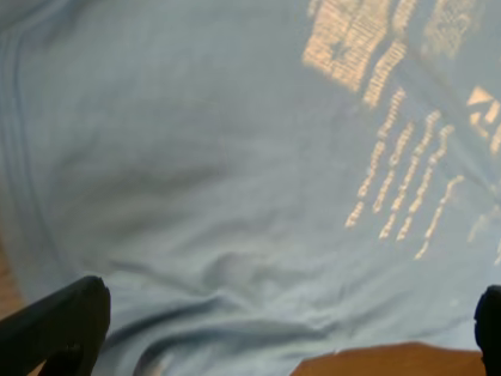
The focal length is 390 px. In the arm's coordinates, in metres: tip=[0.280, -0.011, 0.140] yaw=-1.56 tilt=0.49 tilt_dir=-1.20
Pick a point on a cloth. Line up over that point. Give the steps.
Cloth: pixel (313, 137)
Spot straight below the gripper: (179, 149)
Error right in the picture ≈ 0.090 m
Error up in the picture ≈ -0.001 m
Picture right, in the arm's axes = (cos(yaw), sin(yaw)) = (cos(-1.56), sin(-1.56)) = (0.011, -1.000)
Picture up, in the arm's axes = (-sin(yaw), cos(yaw)) = (1.000, 0.011)
Move = error right × picture right + error up × picture up = 0.090 × (0.011, -1.000) + (-0.001) × (1.000, 0.011) = (0.000, -0.090) m
Goal = tip + move = (0.280, -0.011) + (0.000, -0.090) = (0.280, -0.101) m
Length of the move = √(0.000² + (-0.090)²) = 0.090 m
Lined up already (within 0.02 m)? 0.090 ≥ 0.02, so no
